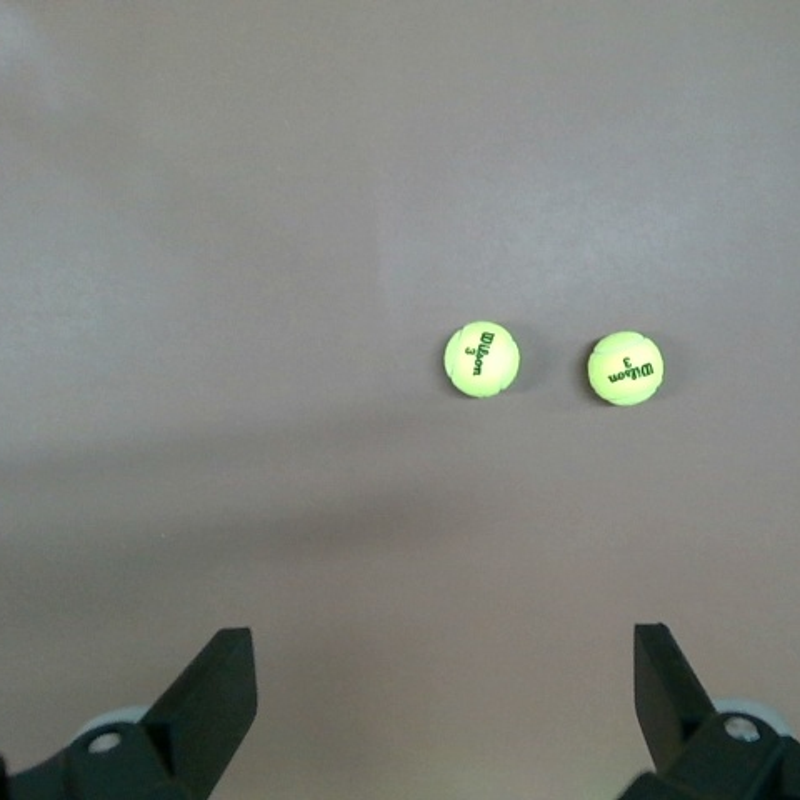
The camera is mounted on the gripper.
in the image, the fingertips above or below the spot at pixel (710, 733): Above.
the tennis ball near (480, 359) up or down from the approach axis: Up.
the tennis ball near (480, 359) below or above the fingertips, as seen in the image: Above.
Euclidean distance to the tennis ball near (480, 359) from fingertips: 42 centimetres.
